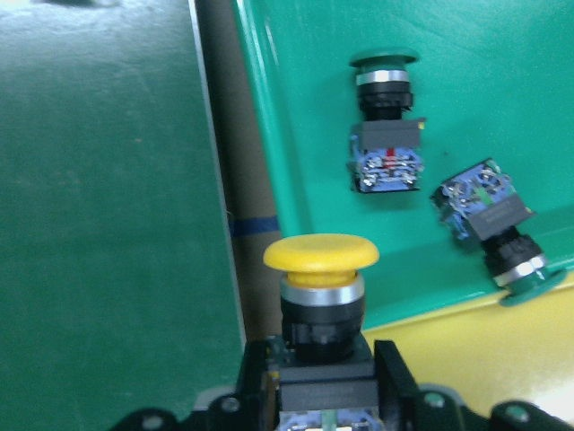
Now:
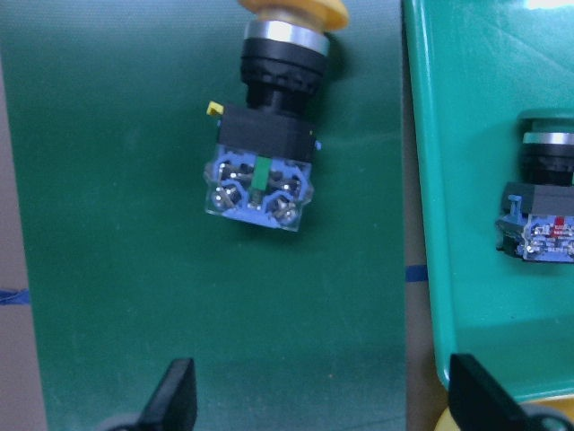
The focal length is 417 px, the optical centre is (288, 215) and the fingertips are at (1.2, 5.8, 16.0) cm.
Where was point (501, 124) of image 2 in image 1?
[341, 72]
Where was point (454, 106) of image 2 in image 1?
[294, 60]
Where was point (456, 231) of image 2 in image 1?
[310, 177]
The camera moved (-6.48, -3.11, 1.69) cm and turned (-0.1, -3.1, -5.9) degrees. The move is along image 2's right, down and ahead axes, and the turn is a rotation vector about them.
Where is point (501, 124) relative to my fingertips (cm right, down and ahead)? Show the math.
In image 1: (341, 72)
Lens distortion: small
Corrected for the turn = (341, 72) rotated by (0.1, 3.1, 5.9) degrees = (379, 77)
Disparity in x = 379 - 501 = -122 px
Pixels from centre = 379 - 288 = 91 px
Depth = (focal length * move right - pixels from centre * move ahead) / disparity = (417 * (-6.48) - 91 * 1.69) / (-122) = (-2702.16 - 153.79) / (-122) = -2855.95 / (-122) = 23.4 cm
Right of the camera = (x - centre x) * depth / focal length = (501 - 288) * 23.4 / 417 = 12.0 cm
Down from the camera = (y - centre y) * depth / focal length = (124 - 215) * 23.4 / 417 = -5.1 cm
From the fingertips = (right, down, depth) - fingertips = (12.0, -5.1, 23.4) - (1.2, 5.8, 16.0) = (10.8, -10.9, 7.4) cm
Between the fingers? no
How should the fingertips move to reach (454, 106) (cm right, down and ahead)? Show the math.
In image 1: (294, 60)
Lens distortion: small
Corrected for the turn = (294, 60) rotated by (0.1, 3.1, 5.9) degrees = (333, 61)
Disparity in x = 333 - 454 = -121 px
Pixels from centre = 333 - 288 = 45 px
Depth = (focal length * move right - pixels from centre * move ahead) / disparity = (417 * (-6.48) - 45 * 1.69) / (-121) = (-2702.16 - 76.05) / (-121) = -2778.21 / (-121) = 23.0 cm
Right of the camera = (x - centre x) * depth / focal length = (454 - 288) * 23.0 / 417 = 9.2 cm
Down from the camera = (y - centre y) * depth / focal length = (106 - 215) * 23.0 / 417 = -6.0 cm
From the fingertips = (right, down, depth) - fingertips = (9.2, -6.0, 23.0) - (1.2, 5.8, 16.0) = (8.0, -11.8, 7.0) cm
Between the fingers? no
